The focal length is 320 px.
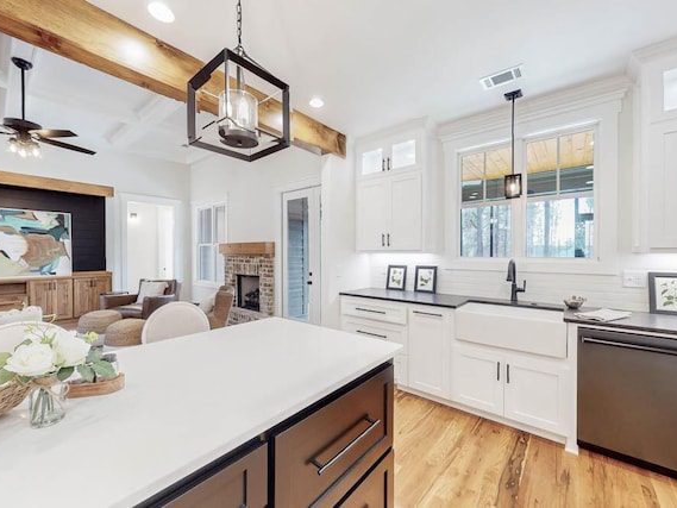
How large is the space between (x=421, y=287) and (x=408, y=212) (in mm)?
846

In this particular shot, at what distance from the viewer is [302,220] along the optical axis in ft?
15.3

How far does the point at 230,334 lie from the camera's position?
172 centimetres

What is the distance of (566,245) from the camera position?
2925 mm

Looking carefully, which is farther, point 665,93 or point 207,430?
point 665,93

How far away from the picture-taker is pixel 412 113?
10.6ft

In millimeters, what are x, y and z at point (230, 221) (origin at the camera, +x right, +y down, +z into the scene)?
(-2029, -603, 5841)

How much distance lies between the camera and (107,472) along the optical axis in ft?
2.07

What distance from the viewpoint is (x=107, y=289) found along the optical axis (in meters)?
5.33

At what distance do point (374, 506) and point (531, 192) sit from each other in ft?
9.65

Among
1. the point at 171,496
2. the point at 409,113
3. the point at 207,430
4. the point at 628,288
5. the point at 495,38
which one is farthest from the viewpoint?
the point at 409,113

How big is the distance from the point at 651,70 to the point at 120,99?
16.7 ft

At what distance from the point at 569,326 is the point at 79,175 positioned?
6977 millimetres

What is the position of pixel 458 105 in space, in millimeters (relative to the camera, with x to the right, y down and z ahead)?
(1135, -1415, 3058)

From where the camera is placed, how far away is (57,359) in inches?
30.5

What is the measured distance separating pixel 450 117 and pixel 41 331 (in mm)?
3547

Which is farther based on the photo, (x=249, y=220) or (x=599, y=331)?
(x=249, y=220)

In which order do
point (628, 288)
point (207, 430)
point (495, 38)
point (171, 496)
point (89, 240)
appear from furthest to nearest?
point (89, 240) > point (628, 288) > point (495, 38) > point (207, 430) > point (171, 496)

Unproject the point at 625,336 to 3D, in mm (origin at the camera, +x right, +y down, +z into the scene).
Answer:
(1815, 520, 2084)

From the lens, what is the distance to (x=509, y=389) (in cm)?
251

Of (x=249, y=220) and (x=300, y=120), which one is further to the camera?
(x=249, y=220)

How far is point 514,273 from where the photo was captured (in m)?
2.95

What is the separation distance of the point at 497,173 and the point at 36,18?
361 cm
